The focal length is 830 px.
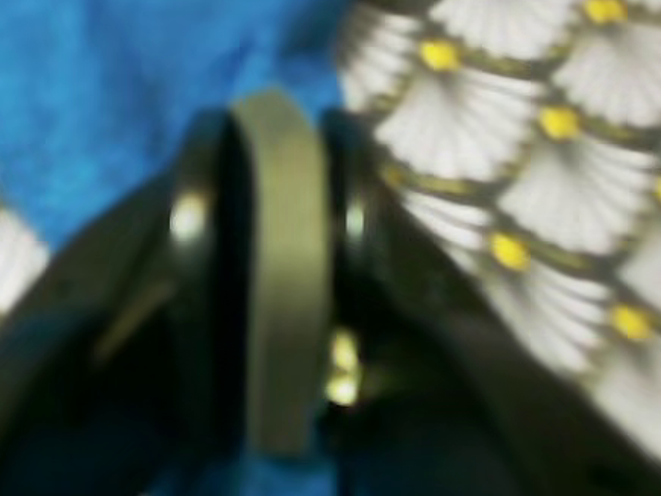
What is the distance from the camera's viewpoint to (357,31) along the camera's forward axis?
15.1 centimetres

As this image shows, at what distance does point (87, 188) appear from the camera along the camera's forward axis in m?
0.13

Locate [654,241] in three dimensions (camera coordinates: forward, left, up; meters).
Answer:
(0.159, -0.059, 0.001)

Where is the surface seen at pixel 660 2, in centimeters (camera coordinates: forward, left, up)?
(16.8, -6.5, 4.9)

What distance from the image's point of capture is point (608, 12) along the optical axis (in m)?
0.17

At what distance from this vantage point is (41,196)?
0.13 m

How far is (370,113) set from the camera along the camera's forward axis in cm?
14.8

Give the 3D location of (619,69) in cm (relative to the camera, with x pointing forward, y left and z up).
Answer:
(16.3, -5.5, 3.5)

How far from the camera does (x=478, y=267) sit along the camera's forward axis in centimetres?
14.8

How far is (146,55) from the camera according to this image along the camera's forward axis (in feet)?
0.46

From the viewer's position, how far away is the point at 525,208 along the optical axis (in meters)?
0.15

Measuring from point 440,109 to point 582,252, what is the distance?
0.120 feet

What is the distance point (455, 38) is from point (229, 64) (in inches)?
1.72

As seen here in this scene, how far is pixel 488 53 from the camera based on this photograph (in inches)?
6.16
